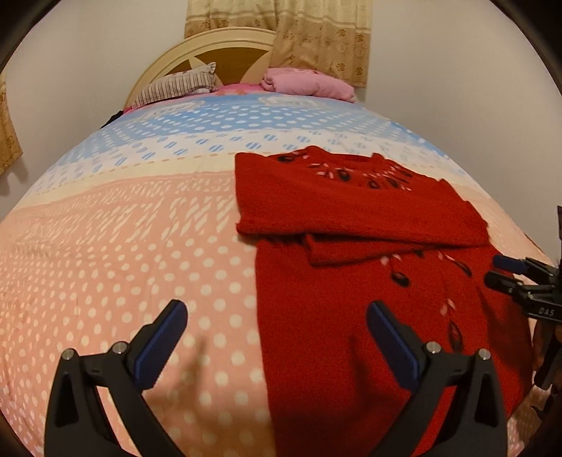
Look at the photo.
Question: Quick one: depth of the dotted bedspread located at column 123, row 246? No need to be exact.
Answer: Estimated at 20cm.

Question: 90cm: is point column 256, row 141 farther than that from the camera? Write 1 for yes and 0 for no.
Answer: 0

Question: how far away is the striped pillow located at column 175, row 86 from the camera in this shot
No need to be exact.
Answer: 107cm or so.

Question: If I'm looking through this camera, how far away is point column 394, row 161? No need to be exact.
Answer: About 41cm.

